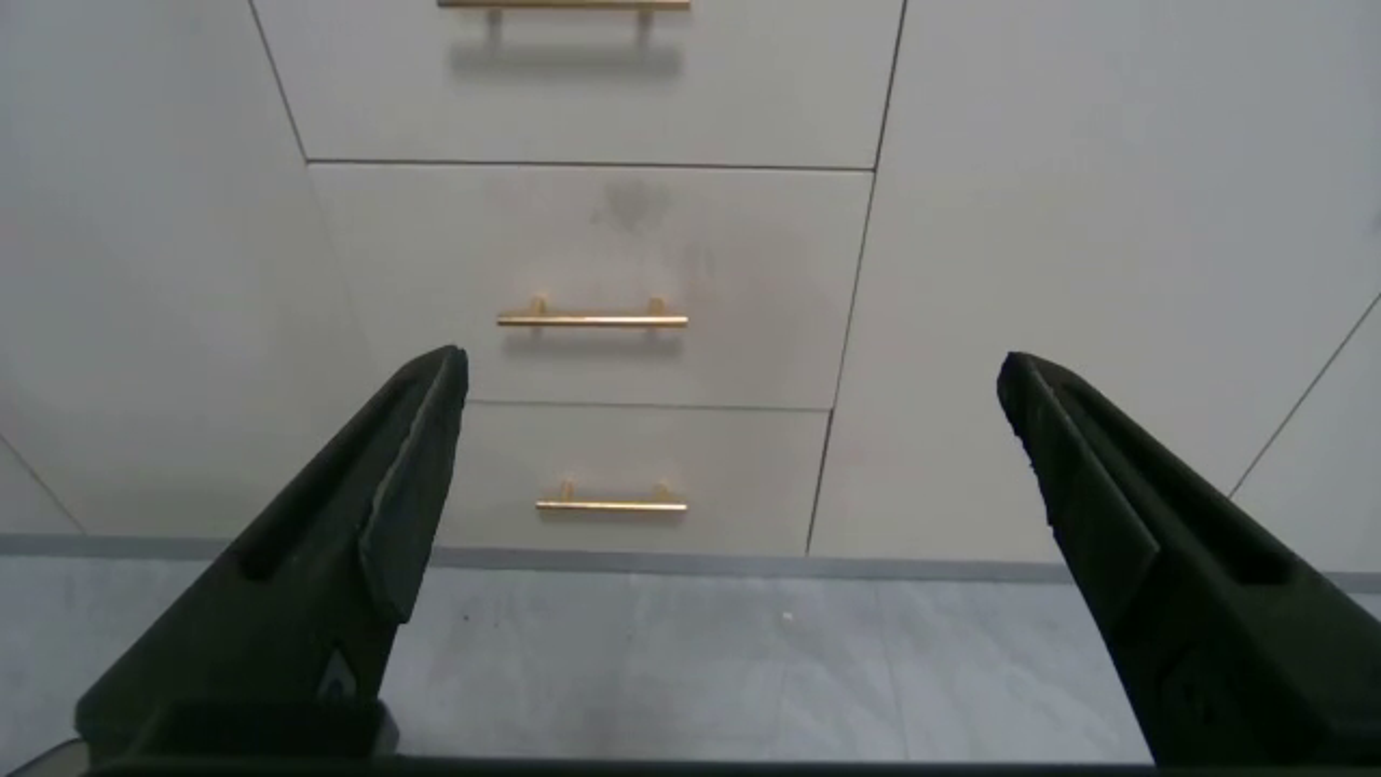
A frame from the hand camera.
[request] Before I go further, how long is the drawers in centimetres?
[reply] 38.8 centimetres.
[request] How far away from the viewer does the drawers sit in centimetres?
[reply] 53.0 centimetres.
